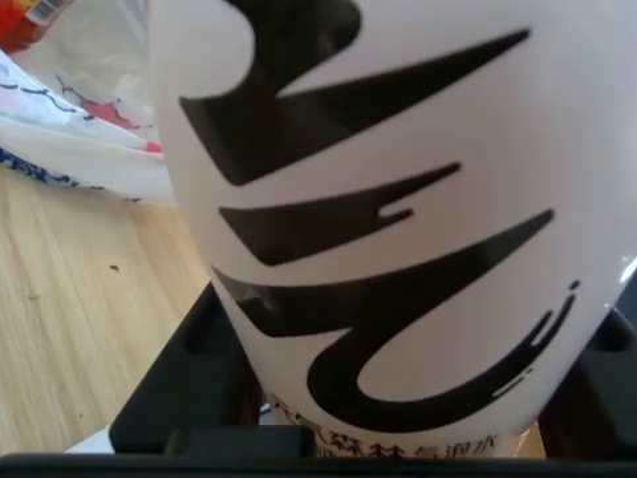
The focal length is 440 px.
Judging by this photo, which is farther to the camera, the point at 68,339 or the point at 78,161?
the point at 78,161

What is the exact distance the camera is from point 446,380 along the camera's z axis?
6.5 centimetres

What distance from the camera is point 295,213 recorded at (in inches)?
2.17

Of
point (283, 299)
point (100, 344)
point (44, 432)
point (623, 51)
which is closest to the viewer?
point (623, 51)

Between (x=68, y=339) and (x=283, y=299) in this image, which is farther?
(x=68, y=339)

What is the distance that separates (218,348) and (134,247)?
228 millimetres

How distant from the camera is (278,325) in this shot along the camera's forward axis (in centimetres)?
6.7

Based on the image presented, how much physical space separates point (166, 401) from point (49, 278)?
167 mm

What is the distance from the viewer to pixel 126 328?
0.759 feet

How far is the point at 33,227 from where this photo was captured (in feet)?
0.726

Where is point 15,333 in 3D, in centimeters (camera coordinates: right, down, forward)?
(-11.4, 3.6, 17.4)

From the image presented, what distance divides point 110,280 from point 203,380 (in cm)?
19.2

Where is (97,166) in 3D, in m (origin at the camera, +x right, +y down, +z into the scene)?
(-0.120, -0.040, 0.249)

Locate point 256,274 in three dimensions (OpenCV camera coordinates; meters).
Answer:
(-0.009, 0.005, 0.063)

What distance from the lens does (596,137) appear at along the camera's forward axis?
0.152ft

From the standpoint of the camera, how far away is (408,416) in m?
0.070

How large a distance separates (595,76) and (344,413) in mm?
61

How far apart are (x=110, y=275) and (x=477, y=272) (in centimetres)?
23.6

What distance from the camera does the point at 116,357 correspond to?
211 millimetres

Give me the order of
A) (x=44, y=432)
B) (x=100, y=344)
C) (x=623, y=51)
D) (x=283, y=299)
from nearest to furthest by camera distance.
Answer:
(x=623, y=51), (x=283, y=299), (x=44, y=432), (x=100, y=344)

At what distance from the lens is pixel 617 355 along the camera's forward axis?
74 mm

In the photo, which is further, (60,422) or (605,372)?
(60,422)

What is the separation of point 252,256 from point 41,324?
0.542 ft
